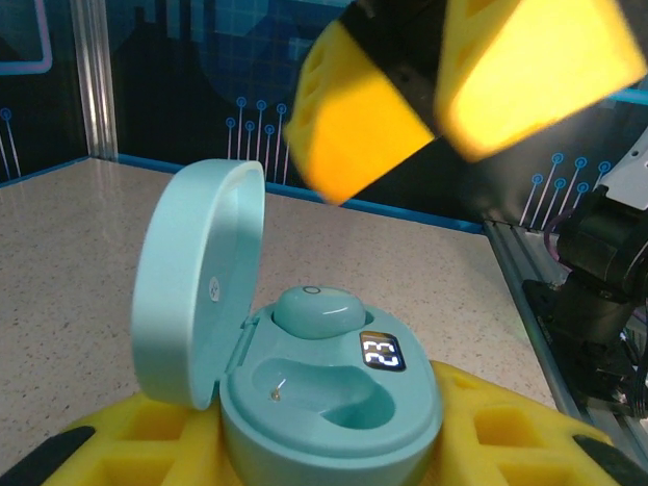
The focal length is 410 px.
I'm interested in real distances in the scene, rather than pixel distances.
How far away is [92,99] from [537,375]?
80.6cm

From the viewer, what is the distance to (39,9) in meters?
0.611

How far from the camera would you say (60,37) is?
0.657 metres

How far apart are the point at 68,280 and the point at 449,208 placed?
1.909 ft

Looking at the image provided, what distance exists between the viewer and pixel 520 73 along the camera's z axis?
7.6 centimetres

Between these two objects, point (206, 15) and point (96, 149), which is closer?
point (206, 15)

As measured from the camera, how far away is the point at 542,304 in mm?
462

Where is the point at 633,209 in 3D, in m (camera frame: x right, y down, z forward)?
(0.265, -0.028, 0.341)

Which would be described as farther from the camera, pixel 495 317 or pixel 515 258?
pixel 515 258

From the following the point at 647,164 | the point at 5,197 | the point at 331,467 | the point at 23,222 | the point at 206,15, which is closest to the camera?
the point at 331,467

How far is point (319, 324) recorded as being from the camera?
8.7cm

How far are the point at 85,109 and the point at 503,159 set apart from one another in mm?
741

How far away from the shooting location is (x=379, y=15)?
150mm

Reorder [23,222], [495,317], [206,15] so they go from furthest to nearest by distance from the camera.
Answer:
[206,15]
[23,222]
[495,317]

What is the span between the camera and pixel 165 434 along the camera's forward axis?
0.068m

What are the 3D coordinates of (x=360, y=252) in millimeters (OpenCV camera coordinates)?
(48, 12, 538)

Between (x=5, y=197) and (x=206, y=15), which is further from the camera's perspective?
(x=206, y=15)

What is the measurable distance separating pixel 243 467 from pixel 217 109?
738 mm

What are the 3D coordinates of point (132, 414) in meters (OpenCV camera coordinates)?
(-0.031, 0.028, 0.065)

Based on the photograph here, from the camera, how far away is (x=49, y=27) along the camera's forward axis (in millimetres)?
633

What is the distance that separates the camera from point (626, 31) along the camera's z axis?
74 millimetres

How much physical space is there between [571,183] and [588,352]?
0.374 meters

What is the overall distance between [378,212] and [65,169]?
533 mm
